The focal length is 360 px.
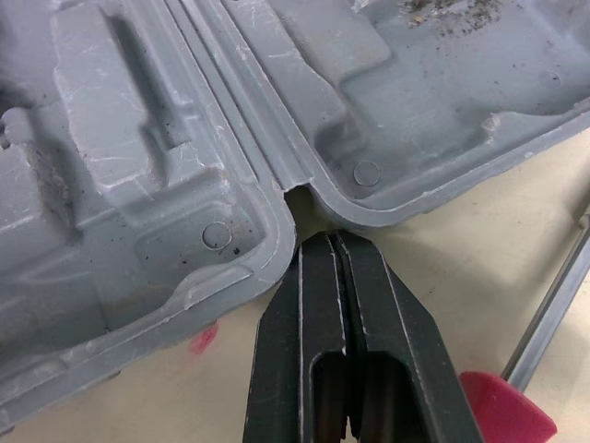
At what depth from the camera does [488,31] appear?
0.394ft

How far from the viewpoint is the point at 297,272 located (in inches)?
3.04

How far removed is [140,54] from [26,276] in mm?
70

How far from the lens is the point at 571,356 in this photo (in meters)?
0.092

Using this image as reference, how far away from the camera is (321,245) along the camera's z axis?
8.7cm

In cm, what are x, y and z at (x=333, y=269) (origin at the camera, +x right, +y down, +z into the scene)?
(0.8, 1.1, 7.7)

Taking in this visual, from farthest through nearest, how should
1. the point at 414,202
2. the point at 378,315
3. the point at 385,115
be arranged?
the point at 385,115
the point at 414,202
the point at 378,315

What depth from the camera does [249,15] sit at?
0.342 feet

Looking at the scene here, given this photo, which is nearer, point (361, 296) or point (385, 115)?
point (361, 296)

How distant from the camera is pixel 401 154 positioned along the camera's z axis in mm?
107

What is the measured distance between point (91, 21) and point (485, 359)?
14.5cm

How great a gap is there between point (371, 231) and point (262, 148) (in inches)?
1.40

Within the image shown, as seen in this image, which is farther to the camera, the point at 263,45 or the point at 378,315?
the point at 263,45

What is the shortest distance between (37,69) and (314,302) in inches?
4.58

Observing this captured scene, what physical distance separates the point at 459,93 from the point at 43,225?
4.90 inches

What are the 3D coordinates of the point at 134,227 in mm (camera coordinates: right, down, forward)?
(-44, 2, 96)

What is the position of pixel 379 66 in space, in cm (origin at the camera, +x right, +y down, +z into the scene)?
(2.7, -4.8, 11.3)

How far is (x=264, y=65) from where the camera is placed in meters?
0.099

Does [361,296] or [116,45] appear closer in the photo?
[361,296]

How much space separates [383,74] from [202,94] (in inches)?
2.27

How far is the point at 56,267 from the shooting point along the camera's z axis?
95mm

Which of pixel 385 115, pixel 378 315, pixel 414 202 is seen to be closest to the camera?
pixel 378 315

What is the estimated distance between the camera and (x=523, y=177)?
105 millimetres
